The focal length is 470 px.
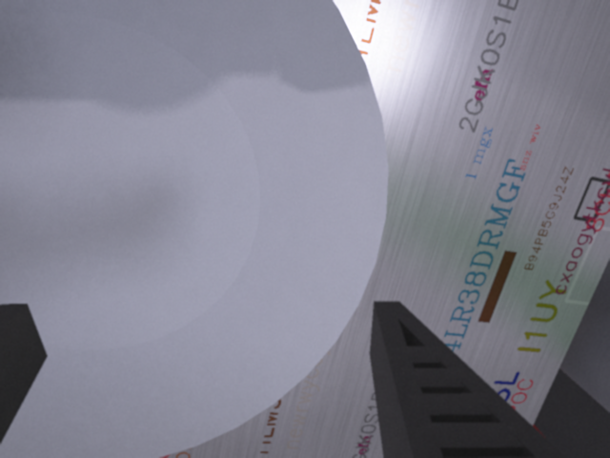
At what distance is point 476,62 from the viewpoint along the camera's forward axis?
0.214m

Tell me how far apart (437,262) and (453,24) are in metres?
0.116

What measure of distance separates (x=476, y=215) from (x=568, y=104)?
6.9cm

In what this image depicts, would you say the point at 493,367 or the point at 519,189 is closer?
the point at 519,189

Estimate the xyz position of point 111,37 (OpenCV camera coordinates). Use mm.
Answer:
(-74, -72, 178)

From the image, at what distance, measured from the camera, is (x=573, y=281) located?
272 mm

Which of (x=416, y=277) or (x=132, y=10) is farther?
(x=416, y=277)

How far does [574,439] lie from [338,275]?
2.004 metres

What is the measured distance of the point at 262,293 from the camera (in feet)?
0.735

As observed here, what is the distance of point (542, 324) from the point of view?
0.279 m

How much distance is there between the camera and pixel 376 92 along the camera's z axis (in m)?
0.210

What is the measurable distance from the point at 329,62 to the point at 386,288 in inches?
4.76

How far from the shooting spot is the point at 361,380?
26.6 centimetres

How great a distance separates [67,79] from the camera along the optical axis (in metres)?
0.180

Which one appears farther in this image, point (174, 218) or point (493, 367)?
point (493, 367)

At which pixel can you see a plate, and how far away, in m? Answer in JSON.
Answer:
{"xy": [180, 211], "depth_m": 0.206}

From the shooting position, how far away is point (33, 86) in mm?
178

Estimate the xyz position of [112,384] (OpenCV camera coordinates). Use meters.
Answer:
(-0.092, 0.074, 0.224)
